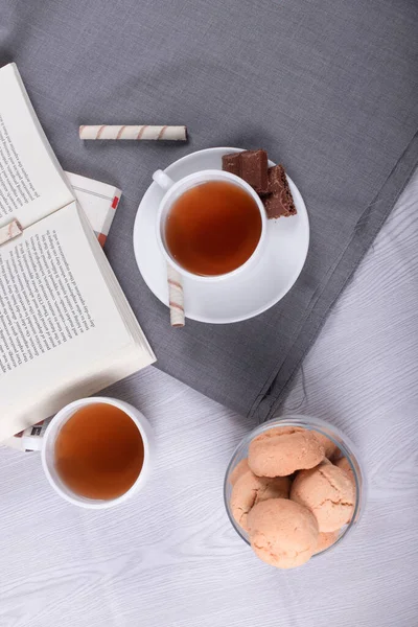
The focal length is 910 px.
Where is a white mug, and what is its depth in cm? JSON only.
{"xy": [49, 450], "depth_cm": 78.4}
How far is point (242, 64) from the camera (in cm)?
79.6
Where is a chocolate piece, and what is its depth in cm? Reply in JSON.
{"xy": [278, 194], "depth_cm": 74.0}
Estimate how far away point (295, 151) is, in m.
0.784
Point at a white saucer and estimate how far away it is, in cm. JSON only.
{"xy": [232, 288], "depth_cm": 76.6}
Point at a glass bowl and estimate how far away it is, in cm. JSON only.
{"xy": [322, 430], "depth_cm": 74.9}
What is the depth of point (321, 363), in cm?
79.9
